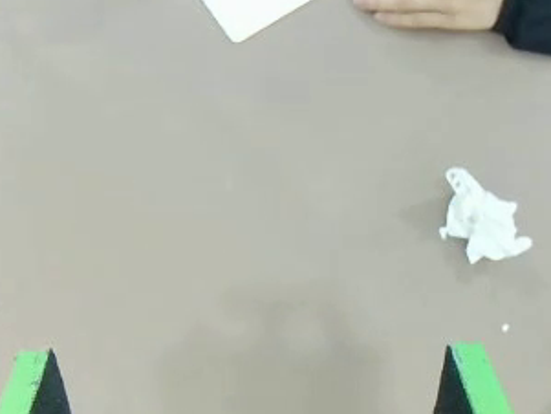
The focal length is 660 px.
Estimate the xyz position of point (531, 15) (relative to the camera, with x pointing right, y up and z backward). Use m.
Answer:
(0.219, 0.165, -0.528)

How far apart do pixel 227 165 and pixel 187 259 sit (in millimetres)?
84

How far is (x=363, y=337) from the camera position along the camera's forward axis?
1.693 feet

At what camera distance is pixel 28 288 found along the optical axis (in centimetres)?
53.3

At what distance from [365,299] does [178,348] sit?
0.15 metres

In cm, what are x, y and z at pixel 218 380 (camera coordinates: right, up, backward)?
(-4.5, -13.6, -51.3)

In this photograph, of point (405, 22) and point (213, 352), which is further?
point (405, 22)

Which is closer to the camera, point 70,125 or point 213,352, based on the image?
point 213,352

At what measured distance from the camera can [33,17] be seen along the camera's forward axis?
58.7 cm

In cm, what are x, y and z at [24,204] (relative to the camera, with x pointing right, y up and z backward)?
(-21.7, 0.2, -54.8)

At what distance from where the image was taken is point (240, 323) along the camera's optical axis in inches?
20.56

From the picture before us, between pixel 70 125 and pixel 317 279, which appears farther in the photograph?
pixel 70 125

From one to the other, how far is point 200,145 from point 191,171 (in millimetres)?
23

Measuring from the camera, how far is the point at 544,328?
51.2 centimetres

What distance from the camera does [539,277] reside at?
0.52 meters

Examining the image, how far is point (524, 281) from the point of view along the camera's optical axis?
0.52 metres

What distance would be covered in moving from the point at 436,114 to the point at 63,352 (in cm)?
37.1

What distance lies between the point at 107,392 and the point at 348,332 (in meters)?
0.20

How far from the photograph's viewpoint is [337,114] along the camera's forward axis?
1.826 ft

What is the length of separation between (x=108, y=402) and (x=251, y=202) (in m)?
0.20

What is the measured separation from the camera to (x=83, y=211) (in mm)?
546
